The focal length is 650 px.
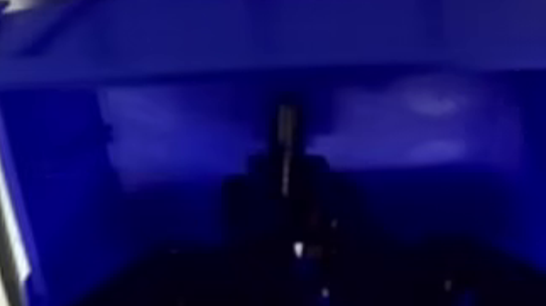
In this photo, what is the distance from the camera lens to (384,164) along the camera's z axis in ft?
0.677

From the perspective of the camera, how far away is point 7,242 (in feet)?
0.759

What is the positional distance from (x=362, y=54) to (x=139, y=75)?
4.2 cm

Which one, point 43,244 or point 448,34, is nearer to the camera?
point 448,34

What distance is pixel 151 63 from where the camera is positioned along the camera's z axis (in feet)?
0.403

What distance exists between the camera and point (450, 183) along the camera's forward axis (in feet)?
0.685

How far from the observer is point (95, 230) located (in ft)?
0.664

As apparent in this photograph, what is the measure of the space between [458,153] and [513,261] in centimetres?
7.7

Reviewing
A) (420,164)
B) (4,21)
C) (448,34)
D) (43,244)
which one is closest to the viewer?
(448,34)

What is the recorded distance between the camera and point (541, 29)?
5.08 inches

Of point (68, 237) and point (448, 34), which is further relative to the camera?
point (68, 237)

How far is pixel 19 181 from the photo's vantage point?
172 mm

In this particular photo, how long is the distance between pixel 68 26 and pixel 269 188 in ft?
0.207

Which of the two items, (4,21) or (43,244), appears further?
(43,244)

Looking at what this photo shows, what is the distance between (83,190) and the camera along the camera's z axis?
7.75 inches

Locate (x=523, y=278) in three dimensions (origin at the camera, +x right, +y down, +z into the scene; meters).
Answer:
(0.052, 0.026, 0.124)

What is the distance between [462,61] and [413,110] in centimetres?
8.0

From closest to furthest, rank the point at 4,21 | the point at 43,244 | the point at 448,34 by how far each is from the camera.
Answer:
the point at 448,34
the point at 4,21
the point at 43,244

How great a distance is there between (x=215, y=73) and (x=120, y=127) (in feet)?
0.299

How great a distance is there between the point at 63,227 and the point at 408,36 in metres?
0.119

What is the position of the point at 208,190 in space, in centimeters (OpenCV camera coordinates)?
(-2.1, 1.2, 21.2)

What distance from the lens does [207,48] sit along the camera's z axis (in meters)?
0.130

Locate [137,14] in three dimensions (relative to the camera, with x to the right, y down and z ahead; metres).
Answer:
(-0.033, -0.034, 0.154)
